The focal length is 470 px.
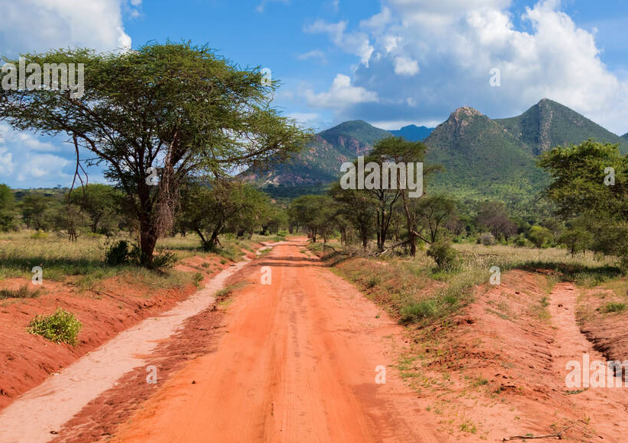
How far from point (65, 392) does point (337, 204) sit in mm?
39780

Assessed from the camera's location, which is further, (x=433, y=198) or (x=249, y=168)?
(x=433, y=198)

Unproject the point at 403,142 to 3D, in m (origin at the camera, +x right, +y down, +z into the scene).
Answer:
(6.78, -5.95, 34.68)

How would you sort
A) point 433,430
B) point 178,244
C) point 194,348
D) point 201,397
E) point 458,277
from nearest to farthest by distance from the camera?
point 433,430, point 201,397, point 194,348, point 458,277, point 178,244

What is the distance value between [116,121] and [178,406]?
15.6m

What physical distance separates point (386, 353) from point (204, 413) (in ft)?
16.7

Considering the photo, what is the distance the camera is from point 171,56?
19470 millimetres

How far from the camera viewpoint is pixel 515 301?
51.6 ft

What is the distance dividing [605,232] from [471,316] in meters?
13.1

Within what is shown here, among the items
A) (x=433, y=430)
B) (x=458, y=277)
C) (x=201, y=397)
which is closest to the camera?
(x=433, y=430)

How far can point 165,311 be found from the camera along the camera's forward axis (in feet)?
59.0

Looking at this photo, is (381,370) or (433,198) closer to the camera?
(381,370)

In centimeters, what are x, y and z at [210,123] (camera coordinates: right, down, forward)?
(-410, -402, 1998)

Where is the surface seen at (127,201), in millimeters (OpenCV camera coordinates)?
(-9015, -1000, 24946)

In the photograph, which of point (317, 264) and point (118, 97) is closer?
point (118, 97)

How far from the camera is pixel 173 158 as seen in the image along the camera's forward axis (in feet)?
70.5

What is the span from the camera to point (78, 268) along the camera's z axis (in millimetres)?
19466

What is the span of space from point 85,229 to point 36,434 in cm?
4816

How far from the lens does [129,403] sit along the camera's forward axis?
8.51 metres

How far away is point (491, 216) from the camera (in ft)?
237

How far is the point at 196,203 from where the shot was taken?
28.5m

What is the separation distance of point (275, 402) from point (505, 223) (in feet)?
230

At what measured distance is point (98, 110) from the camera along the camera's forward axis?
67.0 feet
